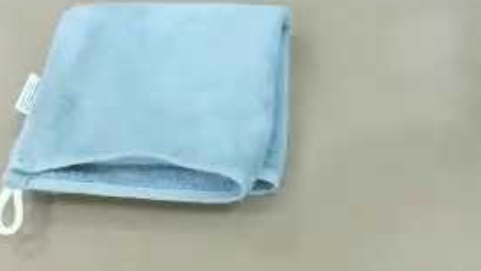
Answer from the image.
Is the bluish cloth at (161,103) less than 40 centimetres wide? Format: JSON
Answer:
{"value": true}
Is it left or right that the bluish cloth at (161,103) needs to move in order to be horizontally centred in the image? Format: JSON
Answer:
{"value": "right"}
